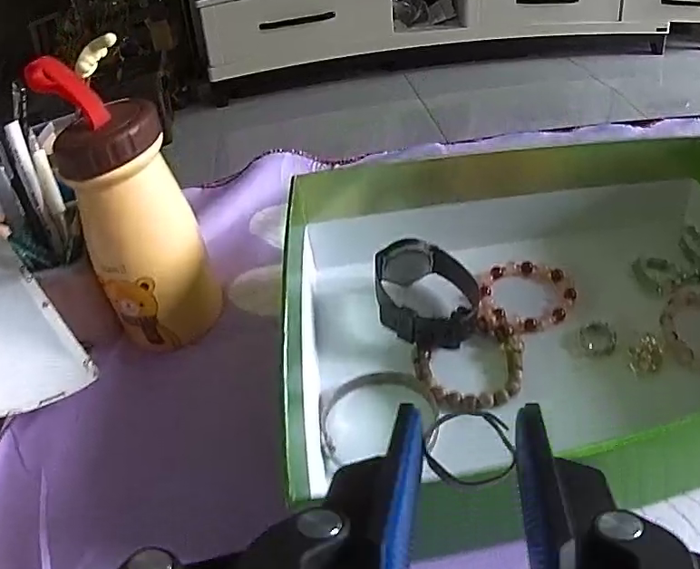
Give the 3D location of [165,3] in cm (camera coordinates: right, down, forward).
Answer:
(-64.1, -89.1, 158.2)

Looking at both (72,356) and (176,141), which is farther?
(176,141)

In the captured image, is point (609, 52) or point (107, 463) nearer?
point (107, 463)

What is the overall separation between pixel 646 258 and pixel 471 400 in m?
0.164

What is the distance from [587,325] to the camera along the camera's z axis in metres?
0.292

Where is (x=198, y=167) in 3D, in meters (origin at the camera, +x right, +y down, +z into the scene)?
(-0.426, -0.315, 1.475)

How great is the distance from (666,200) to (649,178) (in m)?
0.026

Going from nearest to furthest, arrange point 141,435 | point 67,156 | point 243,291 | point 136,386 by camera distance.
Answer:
point 67,156 < point 141,435 < point 136,386 < point 243,291

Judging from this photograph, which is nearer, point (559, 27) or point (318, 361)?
point (318, 361)

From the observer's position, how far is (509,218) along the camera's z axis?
1.134 ft

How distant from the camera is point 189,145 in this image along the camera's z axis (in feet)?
5.191

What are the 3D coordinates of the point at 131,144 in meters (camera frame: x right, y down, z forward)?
(-0.112, -0.068, 0.260)

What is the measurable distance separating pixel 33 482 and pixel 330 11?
63.79 inches

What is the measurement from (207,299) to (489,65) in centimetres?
171.7

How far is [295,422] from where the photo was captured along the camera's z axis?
0.202 m

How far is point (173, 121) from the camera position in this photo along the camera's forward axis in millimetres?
1733

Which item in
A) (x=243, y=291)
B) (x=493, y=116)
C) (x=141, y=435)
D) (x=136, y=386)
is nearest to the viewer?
(x=141, y=435)

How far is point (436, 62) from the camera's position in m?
1.800

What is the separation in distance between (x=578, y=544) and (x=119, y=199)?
0.266 metres

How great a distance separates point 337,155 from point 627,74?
1081 millimetres

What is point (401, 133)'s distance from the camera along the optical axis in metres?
1.462

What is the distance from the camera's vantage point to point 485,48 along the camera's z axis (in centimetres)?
178.1

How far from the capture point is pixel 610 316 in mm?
298
